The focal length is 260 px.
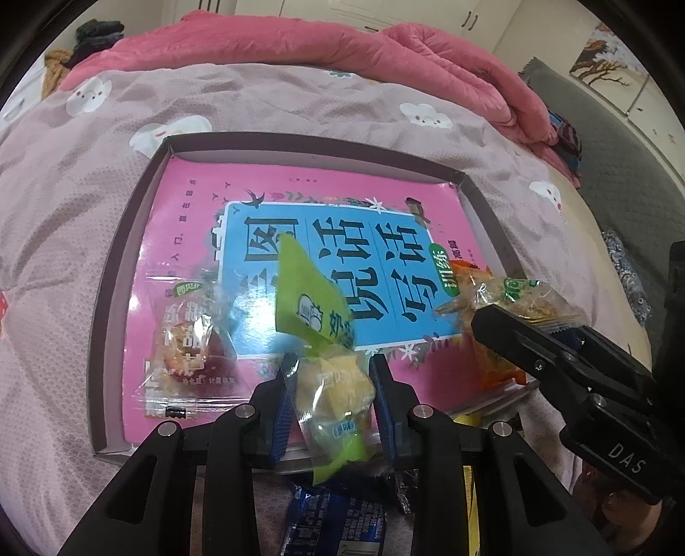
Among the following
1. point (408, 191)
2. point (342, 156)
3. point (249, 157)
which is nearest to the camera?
point (249, 157)

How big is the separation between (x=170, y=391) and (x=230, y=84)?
370 millimetres

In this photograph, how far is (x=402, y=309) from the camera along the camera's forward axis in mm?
174

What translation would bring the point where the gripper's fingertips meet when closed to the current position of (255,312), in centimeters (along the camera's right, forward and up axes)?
(-4.6, 1.5, 2.4)

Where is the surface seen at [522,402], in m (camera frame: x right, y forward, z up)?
(0.153, 0.165, -0.091)

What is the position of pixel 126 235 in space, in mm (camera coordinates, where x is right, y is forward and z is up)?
(-127, 119, 35)

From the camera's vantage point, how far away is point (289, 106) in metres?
0.261

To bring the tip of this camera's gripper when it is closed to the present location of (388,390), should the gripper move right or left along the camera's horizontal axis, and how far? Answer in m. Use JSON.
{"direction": "right", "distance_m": 0.019}

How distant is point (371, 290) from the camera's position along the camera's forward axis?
17.3 centimetres

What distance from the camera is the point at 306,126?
9.87 inches

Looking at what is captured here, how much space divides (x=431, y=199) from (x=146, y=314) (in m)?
0.260

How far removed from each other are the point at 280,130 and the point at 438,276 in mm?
217

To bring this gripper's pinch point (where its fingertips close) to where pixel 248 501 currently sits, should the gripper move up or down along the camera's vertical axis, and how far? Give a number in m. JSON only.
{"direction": "down", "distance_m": 0.017}

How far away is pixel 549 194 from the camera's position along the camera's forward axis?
329 mm

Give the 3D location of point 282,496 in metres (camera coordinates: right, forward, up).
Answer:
(-0.028, 0.103, -0.103)

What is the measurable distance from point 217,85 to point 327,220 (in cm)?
27.2

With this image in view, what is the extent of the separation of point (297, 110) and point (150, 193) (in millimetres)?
207

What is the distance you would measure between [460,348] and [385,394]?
11.1 cm

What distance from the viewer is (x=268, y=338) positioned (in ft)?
0.462

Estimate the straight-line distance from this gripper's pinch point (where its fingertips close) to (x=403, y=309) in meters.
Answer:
0.067

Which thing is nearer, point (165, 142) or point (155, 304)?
point (155, 304)

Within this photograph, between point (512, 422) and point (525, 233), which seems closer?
point (512, 422)

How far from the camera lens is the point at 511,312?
10.5 cm

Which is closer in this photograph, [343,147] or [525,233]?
[343,147]

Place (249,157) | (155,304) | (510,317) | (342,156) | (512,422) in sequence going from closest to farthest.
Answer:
(510,317), (155,304), (512,422), (249,157), (342,156)

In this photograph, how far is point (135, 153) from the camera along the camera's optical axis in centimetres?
15.6

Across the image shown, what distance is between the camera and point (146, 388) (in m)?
0.105
